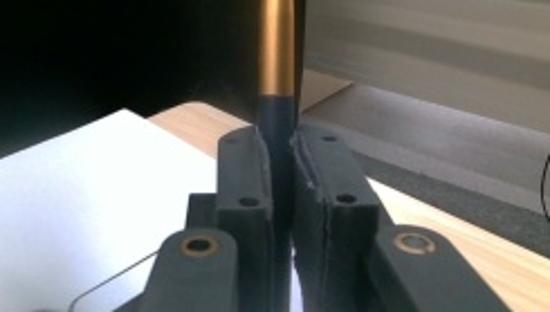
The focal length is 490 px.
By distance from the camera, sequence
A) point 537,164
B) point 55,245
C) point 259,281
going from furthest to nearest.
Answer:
point 537,164 → point 55,245 → point 259,281

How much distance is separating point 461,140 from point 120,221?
5.275ft

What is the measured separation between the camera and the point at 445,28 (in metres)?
1.386

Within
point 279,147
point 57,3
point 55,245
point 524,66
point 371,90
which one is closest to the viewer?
point 279,147

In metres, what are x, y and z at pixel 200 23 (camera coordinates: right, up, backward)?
(-0.188, 0.335, -1.209)

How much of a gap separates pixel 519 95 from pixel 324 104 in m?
0.888

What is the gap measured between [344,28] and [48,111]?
1.019 m

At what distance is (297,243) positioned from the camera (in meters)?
0.094

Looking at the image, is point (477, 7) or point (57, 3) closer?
point (57, 3)

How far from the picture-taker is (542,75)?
1.275m

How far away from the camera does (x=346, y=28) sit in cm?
160.5

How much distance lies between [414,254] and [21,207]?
0.428m

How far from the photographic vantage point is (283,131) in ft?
0.326

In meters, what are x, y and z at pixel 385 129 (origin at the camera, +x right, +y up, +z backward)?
(0.415, 0.105, -1.905)

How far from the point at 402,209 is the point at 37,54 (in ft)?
2.469

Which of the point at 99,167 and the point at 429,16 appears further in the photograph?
the point at 429,16

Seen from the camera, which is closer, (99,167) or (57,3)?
(99,167)

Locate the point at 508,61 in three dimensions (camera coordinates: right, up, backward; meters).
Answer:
(0.604, 0.247, -1.314)

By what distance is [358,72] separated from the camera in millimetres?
1650

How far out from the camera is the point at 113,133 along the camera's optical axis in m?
0.527

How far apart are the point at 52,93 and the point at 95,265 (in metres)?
0.670

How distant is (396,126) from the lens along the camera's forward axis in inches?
75.22

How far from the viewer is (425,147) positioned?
69.89 inches
